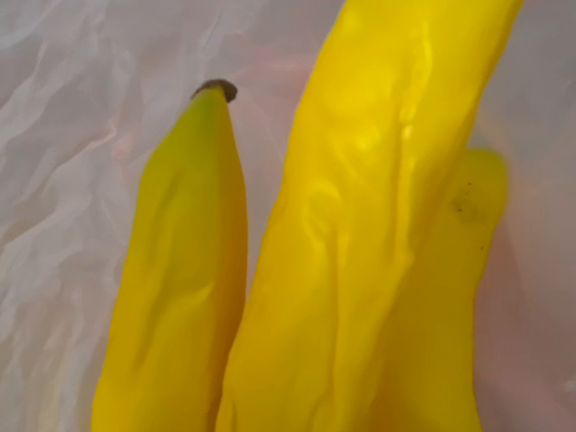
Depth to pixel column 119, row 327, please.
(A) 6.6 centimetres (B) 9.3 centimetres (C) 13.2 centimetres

(B)

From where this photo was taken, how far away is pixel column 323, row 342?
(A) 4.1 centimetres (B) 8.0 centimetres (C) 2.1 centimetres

(B)

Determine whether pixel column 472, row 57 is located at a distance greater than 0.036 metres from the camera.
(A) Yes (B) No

(A)

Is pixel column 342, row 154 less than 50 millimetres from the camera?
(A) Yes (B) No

(B)

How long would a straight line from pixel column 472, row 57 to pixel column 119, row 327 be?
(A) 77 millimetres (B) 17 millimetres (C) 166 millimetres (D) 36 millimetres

(A)

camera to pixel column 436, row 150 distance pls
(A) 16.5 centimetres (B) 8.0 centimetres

(B)

